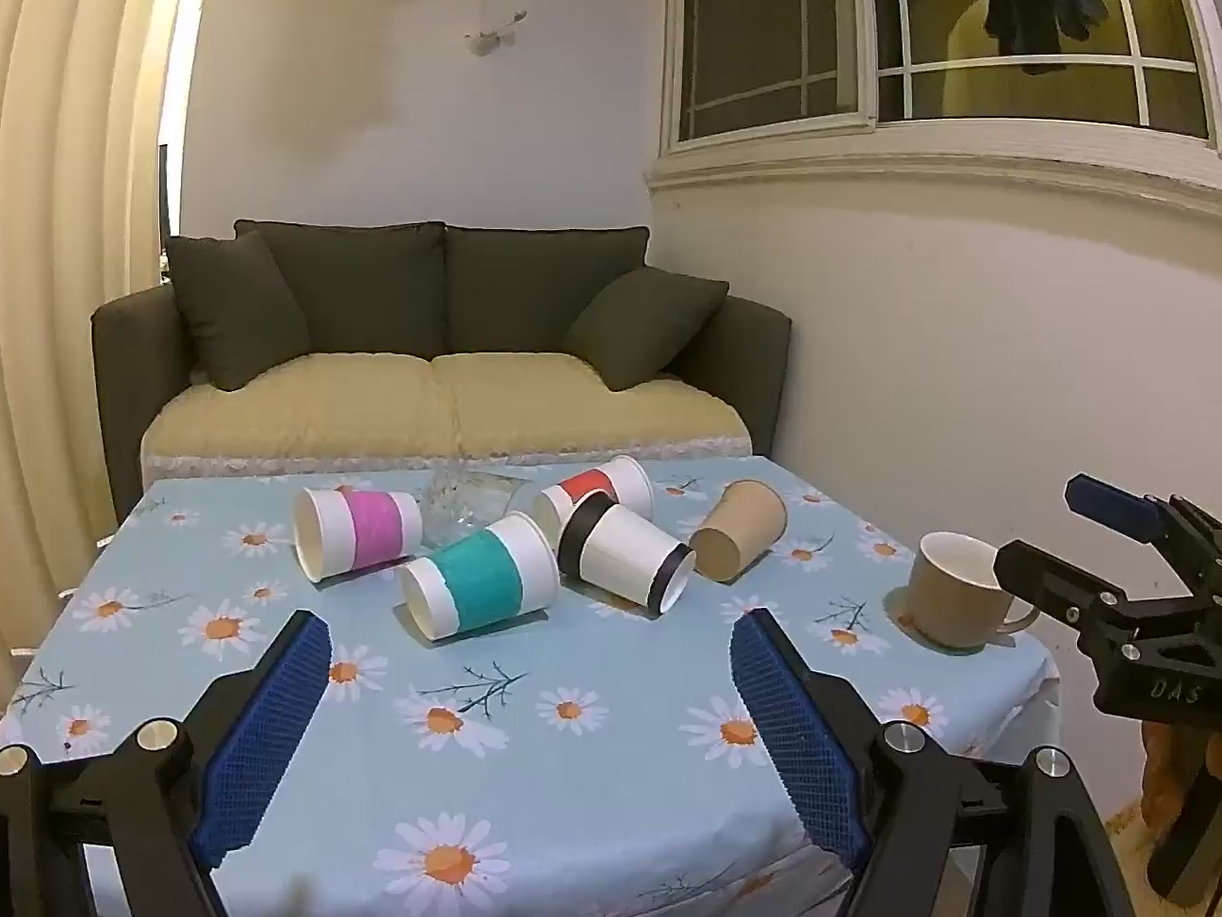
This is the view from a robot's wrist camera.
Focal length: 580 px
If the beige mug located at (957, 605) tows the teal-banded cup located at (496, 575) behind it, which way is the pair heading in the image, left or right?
right
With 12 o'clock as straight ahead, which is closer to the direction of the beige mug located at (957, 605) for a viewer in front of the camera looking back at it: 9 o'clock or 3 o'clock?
9 o'clock
